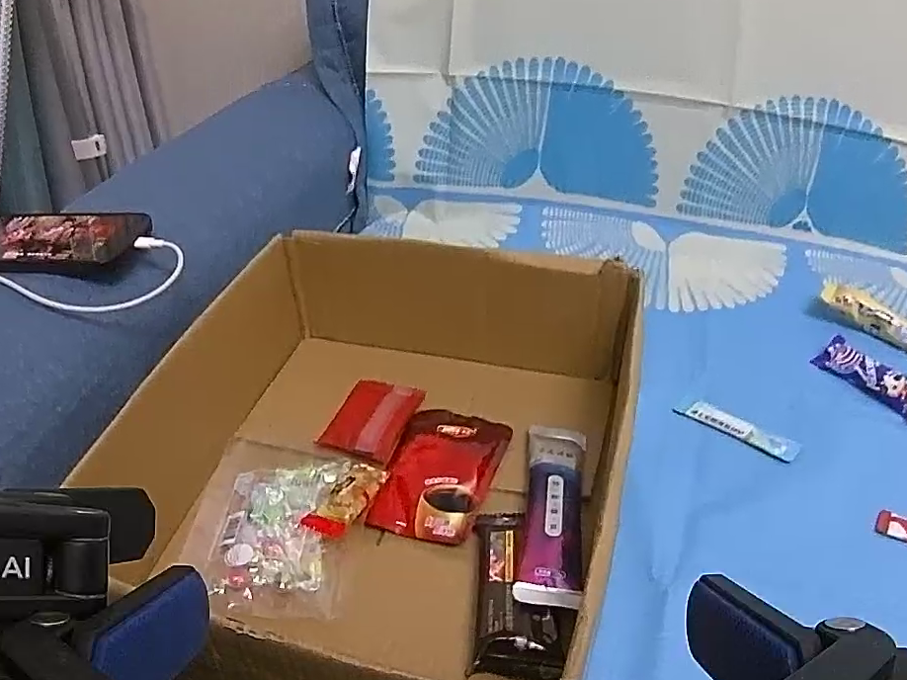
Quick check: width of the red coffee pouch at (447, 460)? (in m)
0.069 m
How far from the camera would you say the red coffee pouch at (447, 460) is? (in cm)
50.1 cm
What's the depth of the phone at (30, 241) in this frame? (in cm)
50.4 cm
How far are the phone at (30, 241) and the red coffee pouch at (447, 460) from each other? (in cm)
36.6 cm
